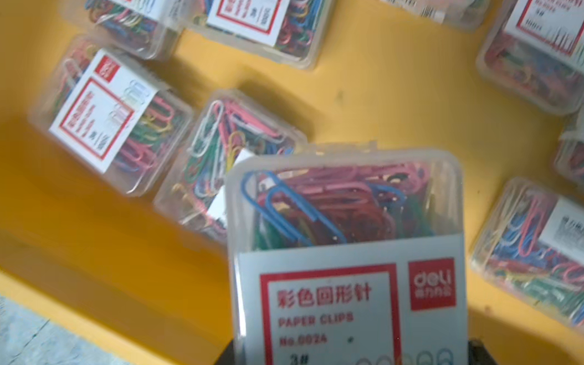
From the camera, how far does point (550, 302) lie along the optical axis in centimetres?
17.5

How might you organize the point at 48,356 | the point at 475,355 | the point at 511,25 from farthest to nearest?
1. the point at 48,356
2. the point at 511,25
3. the point at 475,355

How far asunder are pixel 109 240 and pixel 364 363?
157 millimetres

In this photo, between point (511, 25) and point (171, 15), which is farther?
point (171, 15)

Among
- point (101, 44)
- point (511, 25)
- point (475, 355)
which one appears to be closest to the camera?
point (475, 355)

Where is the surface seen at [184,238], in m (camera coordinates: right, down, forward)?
(-0.055, 0.027, 0.215)

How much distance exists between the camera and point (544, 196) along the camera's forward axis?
172 millimetres

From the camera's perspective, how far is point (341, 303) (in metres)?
0.086

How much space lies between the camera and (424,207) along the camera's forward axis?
0.283ft

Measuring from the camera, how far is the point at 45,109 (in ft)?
0.726

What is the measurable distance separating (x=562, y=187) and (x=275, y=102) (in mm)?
162

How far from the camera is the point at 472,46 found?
0.606 ft

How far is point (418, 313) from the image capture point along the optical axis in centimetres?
8.7

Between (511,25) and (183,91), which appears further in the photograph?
(183,91)

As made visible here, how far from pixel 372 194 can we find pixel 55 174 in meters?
0.201

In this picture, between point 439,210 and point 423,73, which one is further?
point 423,73

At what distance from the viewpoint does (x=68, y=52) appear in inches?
8.54

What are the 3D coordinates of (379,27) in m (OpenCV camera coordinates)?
(0.049, -0.079, 0.194)

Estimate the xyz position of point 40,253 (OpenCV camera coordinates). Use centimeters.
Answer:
(-10.5, 2.7, 18.2)

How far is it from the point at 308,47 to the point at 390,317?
13.5 centimetres

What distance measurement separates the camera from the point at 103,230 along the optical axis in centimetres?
20.7

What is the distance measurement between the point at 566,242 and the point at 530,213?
0.020 m

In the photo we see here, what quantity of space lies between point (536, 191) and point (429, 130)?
0.201 ft
